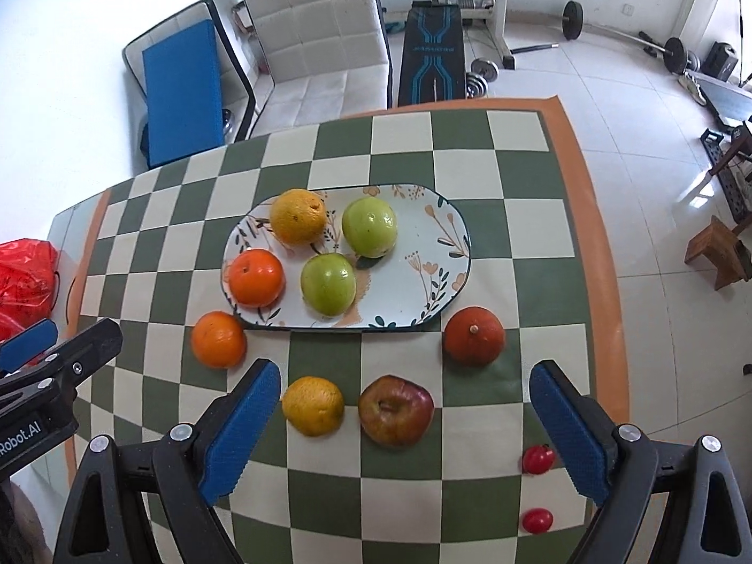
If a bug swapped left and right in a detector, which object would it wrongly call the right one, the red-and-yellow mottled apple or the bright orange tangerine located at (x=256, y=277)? the bright orange tangerine
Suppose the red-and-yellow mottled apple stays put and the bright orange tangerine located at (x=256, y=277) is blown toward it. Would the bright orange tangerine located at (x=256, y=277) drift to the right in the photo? yes
